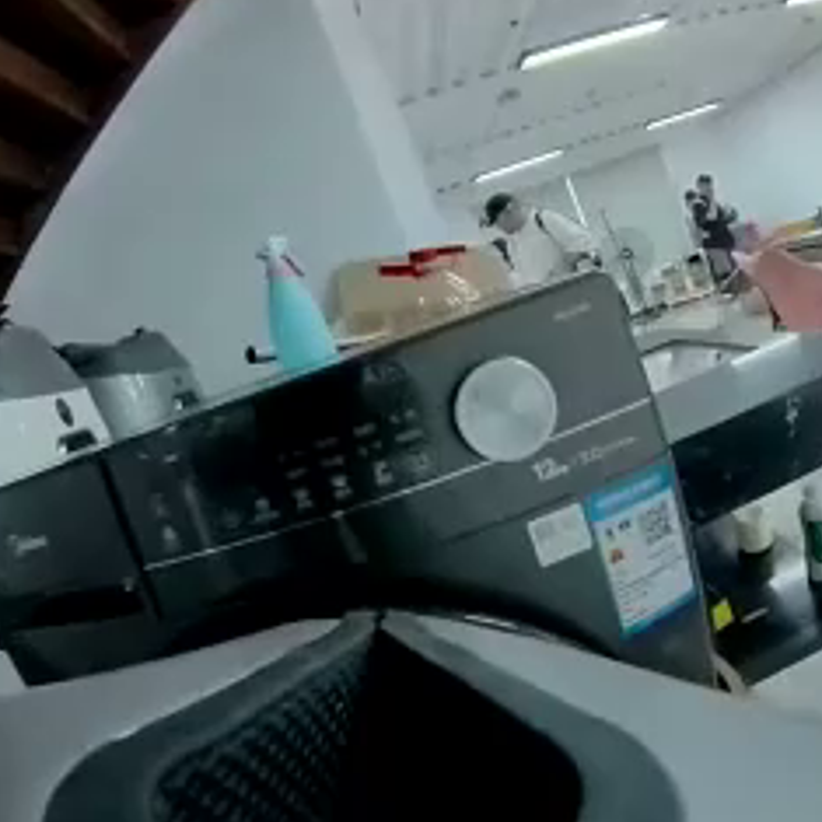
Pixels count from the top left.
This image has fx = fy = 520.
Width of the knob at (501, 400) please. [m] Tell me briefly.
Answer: From the image, the width of the knob at (501, 400) is estimated at 0.065 m.
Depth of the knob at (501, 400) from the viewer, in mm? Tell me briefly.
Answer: Along the camera's viewing axis, the knob at (501, 400) is 319 mm out.
